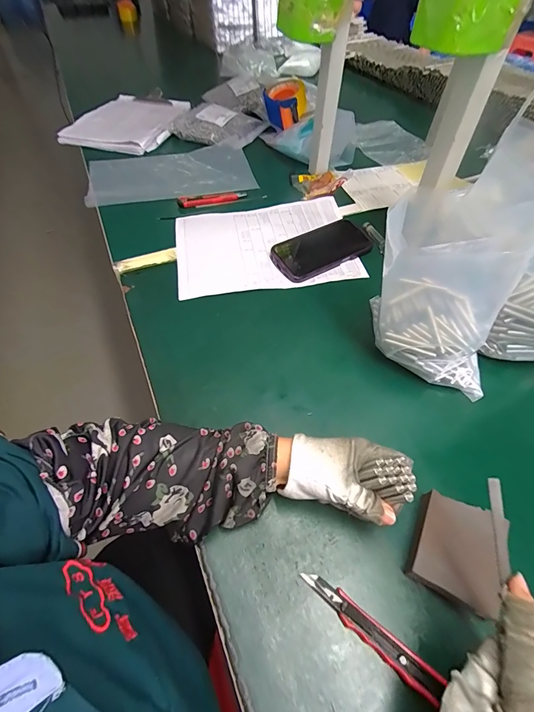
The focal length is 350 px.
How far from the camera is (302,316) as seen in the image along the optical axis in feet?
1.649

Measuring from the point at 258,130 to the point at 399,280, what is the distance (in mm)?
719

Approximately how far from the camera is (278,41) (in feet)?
4.939

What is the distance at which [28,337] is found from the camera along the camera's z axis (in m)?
1.783

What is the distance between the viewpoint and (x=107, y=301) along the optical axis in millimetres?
1903

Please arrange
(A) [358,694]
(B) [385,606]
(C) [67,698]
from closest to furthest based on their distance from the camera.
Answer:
(C) [67,698]
(A) [358,694]
(B) [385,606]

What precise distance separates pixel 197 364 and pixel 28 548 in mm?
263

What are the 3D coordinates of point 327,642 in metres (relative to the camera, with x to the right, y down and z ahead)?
(0.049, 0.230, 0.296)

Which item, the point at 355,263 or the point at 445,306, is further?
the point at 355,263

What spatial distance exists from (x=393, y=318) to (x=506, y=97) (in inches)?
36.28

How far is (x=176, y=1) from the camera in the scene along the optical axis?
1.649m

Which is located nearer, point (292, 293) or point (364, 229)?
point (292, 293)

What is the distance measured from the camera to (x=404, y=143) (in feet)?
2.818

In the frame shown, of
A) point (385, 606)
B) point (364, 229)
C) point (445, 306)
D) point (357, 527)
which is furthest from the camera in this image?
point (364, 229)

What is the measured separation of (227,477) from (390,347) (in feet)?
0.786

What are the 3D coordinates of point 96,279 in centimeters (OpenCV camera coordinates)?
(-89.9, -41.3, 185.7)

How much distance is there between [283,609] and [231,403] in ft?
0.664

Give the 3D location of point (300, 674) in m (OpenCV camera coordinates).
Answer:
(0.027, 0.245, 0.286)

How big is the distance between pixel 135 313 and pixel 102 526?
286 millimetres

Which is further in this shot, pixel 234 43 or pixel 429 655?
pixel 234 43

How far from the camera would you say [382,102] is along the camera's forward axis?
1238 mm

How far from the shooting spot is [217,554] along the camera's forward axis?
32.9 centimetres

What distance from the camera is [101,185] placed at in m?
0.723
